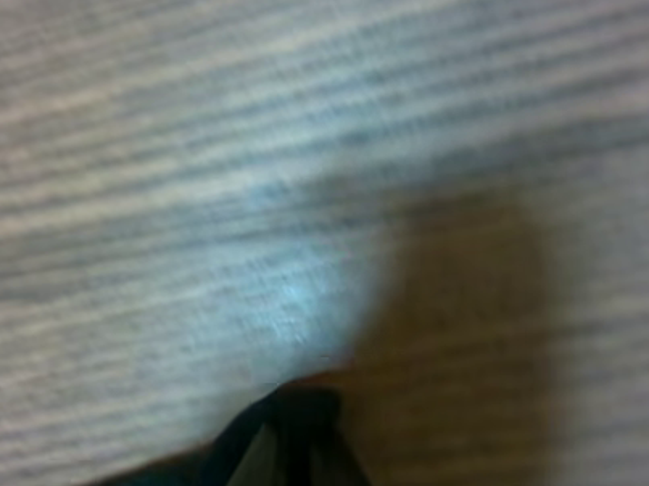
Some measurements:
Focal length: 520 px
- Give me the range from the camera to the spot at [153, 52]. Measure in centimetres. Round it.
= 10
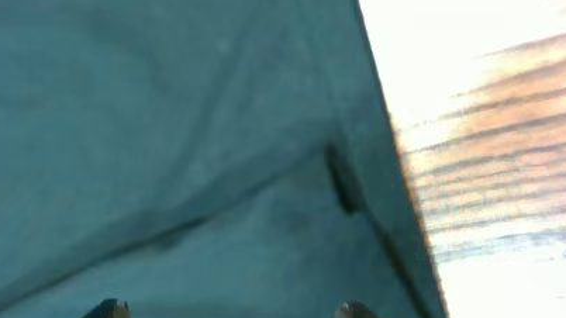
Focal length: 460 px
- Give me the range from the camera to the spot at [423, 48]. Measure in centimetres. Round it.
= 17
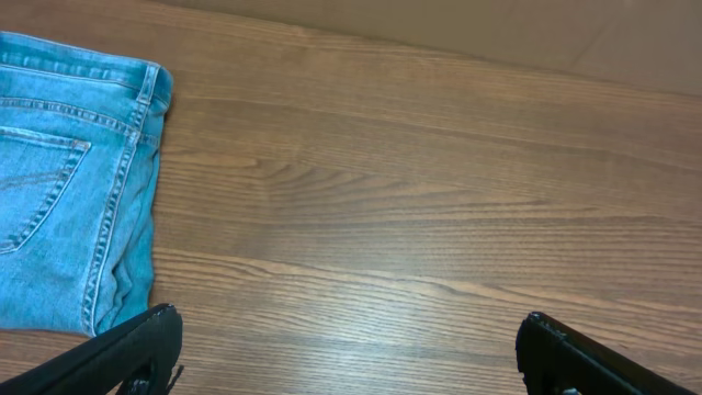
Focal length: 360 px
- Give me the range from the camera to the spot at [668, 227]. Measure in centimetres. Round it.
= 47
